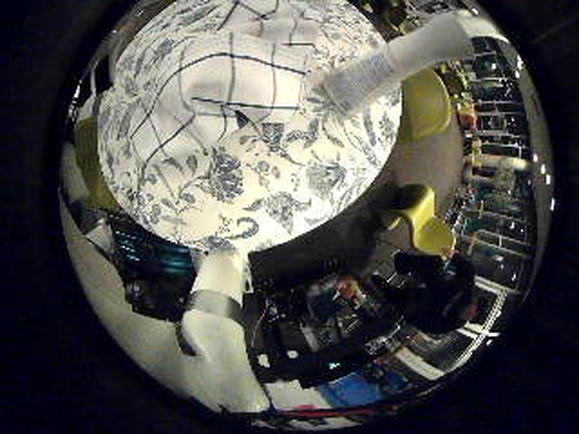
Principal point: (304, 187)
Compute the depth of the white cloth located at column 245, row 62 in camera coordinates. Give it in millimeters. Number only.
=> 106
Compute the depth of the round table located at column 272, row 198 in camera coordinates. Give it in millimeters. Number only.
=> 237
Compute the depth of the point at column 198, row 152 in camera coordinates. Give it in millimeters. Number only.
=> 186
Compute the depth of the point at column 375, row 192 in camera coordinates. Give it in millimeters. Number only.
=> 1472
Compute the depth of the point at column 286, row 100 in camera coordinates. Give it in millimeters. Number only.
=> 179
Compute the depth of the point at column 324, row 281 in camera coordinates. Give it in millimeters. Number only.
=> 1026
